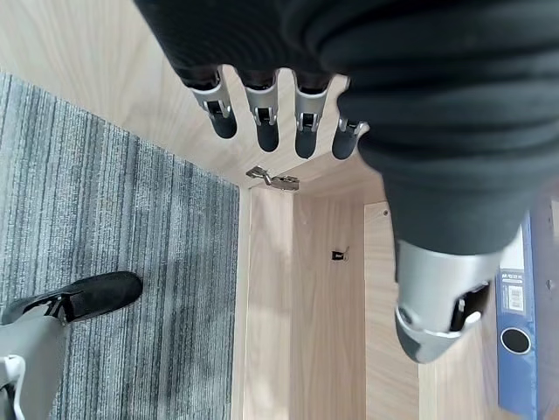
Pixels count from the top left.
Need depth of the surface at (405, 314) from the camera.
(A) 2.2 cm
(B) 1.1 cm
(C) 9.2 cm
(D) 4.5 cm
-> C
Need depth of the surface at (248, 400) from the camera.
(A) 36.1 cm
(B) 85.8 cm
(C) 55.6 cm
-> C
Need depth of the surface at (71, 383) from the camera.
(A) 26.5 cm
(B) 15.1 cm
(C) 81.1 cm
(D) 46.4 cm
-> D
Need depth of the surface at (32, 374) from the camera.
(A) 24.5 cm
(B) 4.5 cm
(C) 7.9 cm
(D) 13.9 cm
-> A
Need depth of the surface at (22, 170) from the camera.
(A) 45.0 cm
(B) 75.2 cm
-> A
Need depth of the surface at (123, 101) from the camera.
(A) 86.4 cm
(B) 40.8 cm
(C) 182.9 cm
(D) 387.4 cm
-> B
